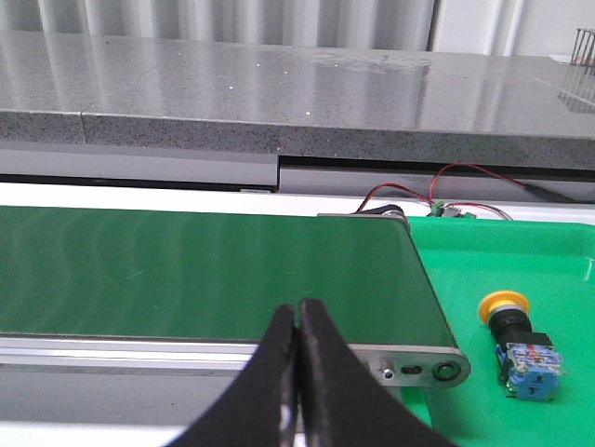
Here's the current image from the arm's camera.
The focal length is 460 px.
In the image, the sideways direction toward the green conveyor belt at <204, 271> for the gripper is left.
The sideways direction that takes the gripper toward the button at <522, 345> is right.
Measured along the camera's axes, the move that sends the button at <522, 345> to where the green tray at <548, 280> is comes to 8.2cm to the right, 2.7cm up and 11.7cm forward.
The way the green conveyor belt at <204, 271> must go, vertically in the frame, to land at the button at <522, 345> is down.
